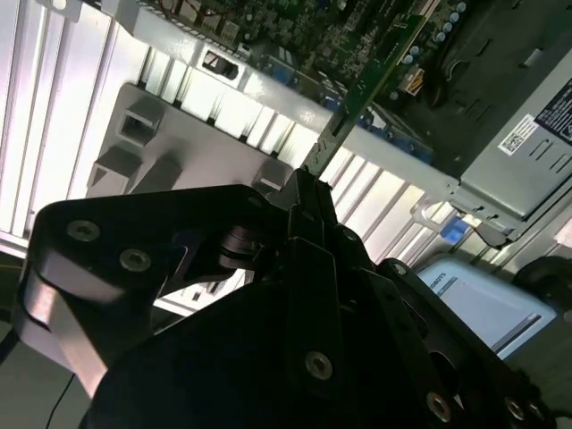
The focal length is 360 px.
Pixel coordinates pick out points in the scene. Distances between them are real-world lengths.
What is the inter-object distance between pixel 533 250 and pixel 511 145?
1.086 feet

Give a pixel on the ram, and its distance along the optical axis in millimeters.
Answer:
[371,80], 162 millimeters

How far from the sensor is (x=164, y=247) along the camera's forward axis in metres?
0.08

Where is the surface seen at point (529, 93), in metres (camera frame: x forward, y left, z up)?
(0.218, -0.152, 0.074)

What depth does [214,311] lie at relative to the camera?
0.07m

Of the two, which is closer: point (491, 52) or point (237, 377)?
point (237, 377)

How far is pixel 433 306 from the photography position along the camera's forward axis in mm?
110

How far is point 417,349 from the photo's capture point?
0.08 metres

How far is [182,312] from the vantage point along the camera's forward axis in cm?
53.9

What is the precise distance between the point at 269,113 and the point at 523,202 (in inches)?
9.88

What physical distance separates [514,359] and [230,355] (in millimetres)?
2330

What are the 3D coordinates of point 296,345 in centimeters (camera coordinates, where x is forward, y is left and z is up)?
(6.7, -0.2, -2.5)

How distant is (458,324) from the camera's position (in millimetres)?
105

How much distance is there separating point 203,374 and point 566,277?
596mm

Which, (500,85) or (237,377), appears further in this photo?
(500,85)

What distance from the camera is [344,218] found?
454 millimetres

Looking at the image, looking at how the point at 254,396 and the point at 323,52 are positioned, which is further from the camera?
the point at 323,52

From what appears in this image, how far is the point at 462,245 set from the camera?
47.5 cm
